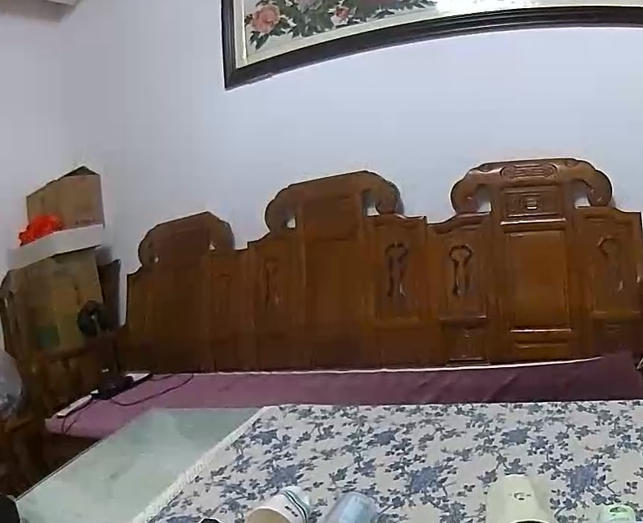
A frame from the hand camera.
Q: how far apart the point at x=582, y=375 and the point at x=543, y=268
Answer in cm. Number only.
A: 38
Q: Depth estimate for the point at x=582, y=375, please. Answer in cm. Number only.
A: 123
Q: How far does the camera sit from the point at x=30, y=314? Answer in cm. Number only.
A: 198
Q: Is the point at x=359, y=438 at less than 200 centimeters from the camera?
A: Yes.
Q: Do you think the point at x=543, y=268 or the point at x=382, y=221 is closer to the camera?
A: point at x=543, y=268
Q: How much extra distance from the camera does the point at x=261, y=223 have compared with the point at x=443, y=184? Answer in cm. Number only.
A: 32
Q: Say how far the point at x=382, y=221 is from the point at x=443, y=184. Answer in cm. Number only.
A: 24
